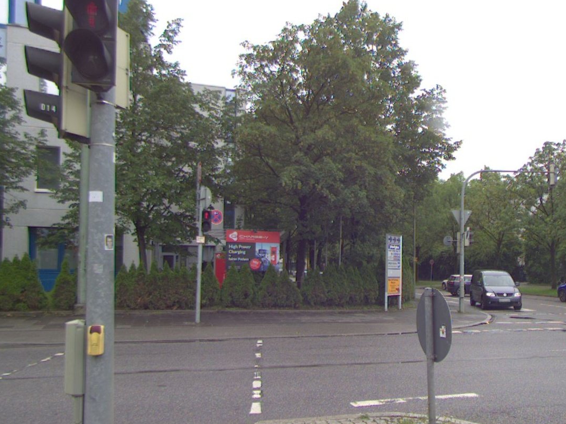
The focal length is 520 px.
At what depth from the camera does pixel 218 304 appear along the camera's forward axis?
17732 mm

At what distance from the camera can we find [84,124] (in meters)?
3.78

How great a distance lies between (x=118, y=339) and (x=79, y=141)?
8.98 meters

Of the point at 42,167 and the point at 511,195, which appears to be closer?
the point at 42,167

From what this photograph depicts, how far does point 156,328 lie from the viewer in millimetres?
13340

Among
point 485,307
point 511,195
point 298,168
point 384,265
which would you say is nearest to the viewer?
point 298,168

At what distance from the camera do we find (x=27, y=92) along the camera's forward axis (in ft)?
12.0

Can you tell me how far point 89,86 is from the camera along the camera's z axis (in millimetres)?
3761

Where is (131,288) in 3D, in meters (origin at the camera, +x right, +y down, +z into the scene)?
(-4.78, 2.38, 17.10)

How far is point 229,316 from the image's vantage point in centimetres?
1577

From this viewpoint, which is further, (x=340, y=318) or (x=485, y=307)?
(x=485, y=307)

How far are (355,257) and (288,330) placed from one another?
29.9 ft

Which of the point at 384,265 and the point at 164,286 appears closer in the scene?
the point at 164,286

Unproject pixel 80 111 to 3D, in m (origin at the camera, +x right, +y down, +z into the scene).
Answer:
(-1.36, -0.65, 3.79)

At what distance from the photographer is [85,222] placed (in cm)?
370

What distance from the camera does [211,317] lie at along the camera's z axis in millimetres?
15283

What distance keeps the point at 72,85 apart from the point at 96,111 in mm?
230

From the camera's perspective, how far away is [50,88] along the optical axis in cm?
374

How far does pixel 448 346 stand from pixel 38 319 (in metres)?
10.8

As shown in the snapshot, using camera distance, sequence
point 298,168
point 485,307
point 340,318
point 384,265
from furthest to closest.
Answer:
point 485,307 > point 384,265 > point 298,168 > point 340,318

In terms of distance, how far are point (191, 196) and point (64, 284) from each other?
15.4 ft

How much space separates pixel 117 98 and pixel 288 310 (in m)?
14.2

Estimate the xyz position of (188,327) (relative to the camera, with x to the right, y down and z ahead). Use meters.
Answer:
(-2.39, 2.84, 13.46)
